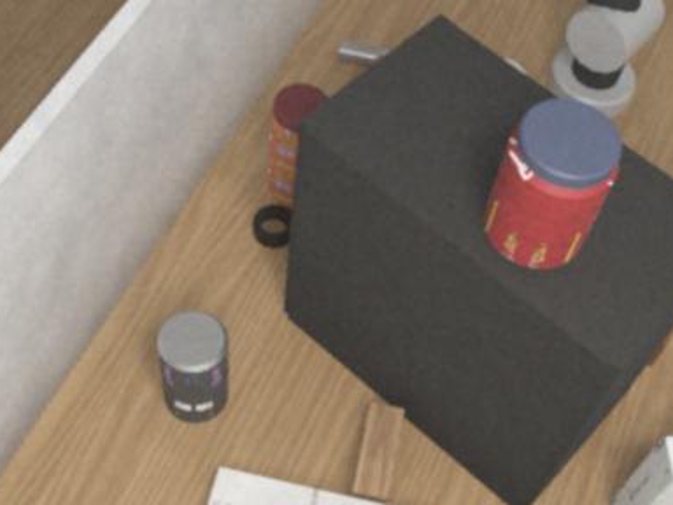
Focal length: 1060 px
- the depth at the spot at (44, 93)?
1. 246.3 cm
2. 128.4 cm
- 1
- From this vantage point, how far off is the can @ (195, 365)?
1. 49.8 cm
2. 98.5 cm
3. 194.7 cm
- 2
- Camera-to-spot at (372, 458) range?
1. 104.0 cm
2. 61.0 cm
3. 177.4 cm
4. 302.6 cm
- 1
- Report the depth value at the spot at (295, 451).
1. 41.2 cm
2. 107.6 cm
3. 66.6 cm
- 2
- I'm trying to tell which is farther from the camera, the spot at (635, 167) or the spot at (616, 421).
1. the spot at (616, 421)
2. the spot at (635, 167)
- 1
